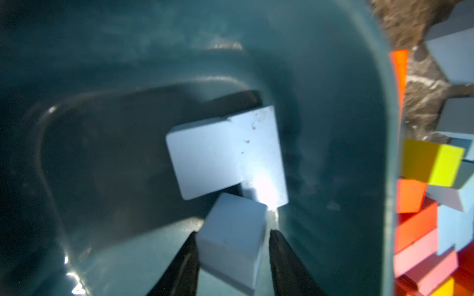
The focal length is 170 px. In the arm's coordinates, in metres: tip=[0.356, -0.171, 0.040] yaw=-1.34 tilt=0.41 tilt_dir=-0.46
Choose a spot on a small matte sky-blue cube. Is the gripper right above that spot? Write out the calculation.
Small matte sky-blue cube: pixel (230, 238)
Spot straight below the gripper: (233, 237)
Gap right in the image ≈ -0.005 m
Gap up in the image ≈ 0.013 m
Image right, in the arm's axes = (cos(yaw), sin(yaw)) = (cos(-1.34), sin(-1.34)) = (0.229, -0.973)
Image up, in the arm's axes = (-sin(yaw), cos(yaw)) = (0.973, 0.229)
Move = gap right × image right + gap up × image up = -0.005 × (0.229, -0.973) + 0.013 × (0.973, 0.229) = (0.012, 0.008) m
Goal = tip + move = (0.356, -0.171) + (0.012, 0.008) = (0.368, -0.163) m
Distance to move = √(0.012² + 0.008²) = 0.014 m
Lined up (within 0.02 m)? 0.014 < 0.02, so yes
